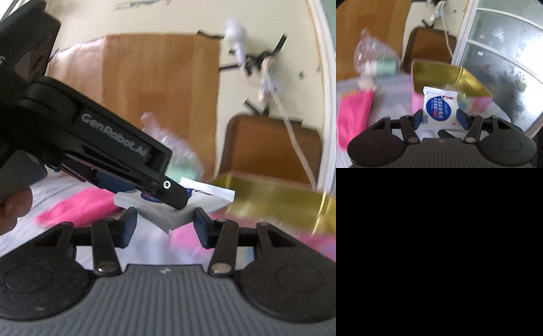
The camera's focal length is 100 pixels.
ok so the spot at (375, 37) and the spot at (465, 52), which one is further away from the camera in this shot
The spot at (465, 52)
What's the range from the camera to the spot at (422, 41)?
48.7 centimetres
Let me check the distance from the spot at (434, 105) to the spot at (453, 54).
61.1 centimetres
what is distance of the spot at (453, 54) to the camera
68.0 centimetres
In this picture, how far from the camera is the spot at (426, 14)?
41.9 centimetres
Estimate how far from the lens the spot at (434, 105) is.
14.5 centimetres
